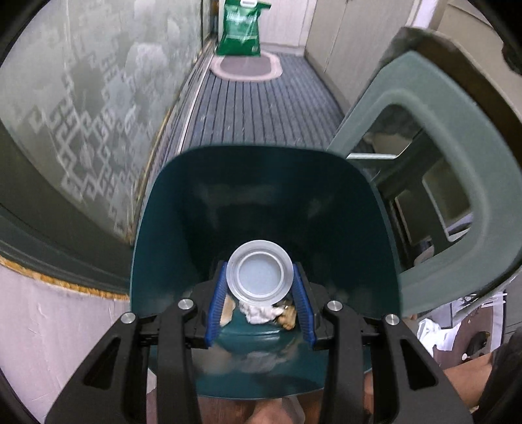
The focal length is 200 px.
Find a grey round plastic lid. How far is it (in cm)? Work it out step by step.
Location: (260, 273)
Edges: (255, 306), (264, 240)
Size in pixels = sqrt((264 - 255)**2 + (306 - 240)**2) = 67 px
True size ~ 4.2 cm
Distance from the camera = focal length * true size / size in pixels = 200 * 4.2 / 67 = 12.5 cm
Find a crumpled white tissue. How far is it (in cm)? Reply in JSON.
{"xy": [259, 312], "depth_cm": 34.7}
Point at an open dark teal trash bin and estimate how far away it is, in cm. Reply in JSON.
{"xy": [183, 208], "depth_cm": 22.7}
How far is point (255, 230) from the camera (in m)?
0.351
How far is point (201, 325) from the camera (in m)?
0.069
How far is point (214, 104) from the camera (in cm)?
65.8
